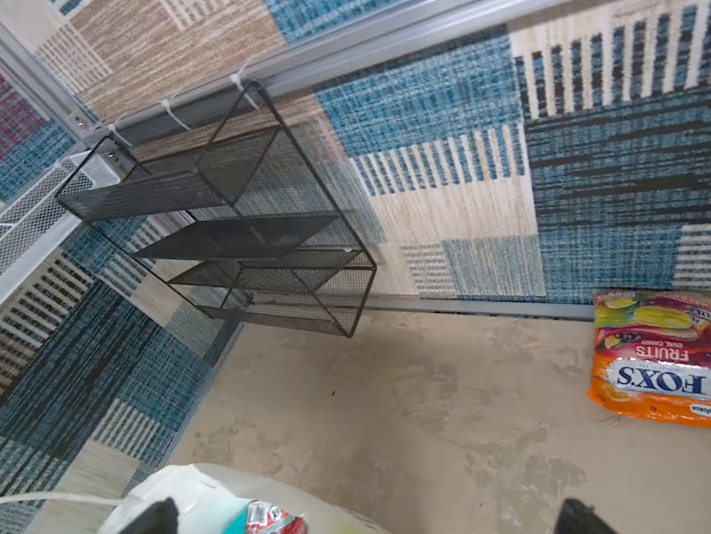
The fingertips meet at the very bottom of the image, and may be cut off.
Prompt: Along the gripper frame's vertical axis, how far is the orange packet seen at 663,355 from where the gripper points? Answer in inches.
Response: Down: 5.5 inches.

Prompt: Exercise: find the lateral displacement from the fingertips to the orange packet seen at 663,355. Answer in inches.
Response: Right: 12.6 inches.

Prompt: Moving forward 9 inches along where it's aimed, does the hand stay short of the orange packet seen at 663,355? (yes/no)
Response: Yes.

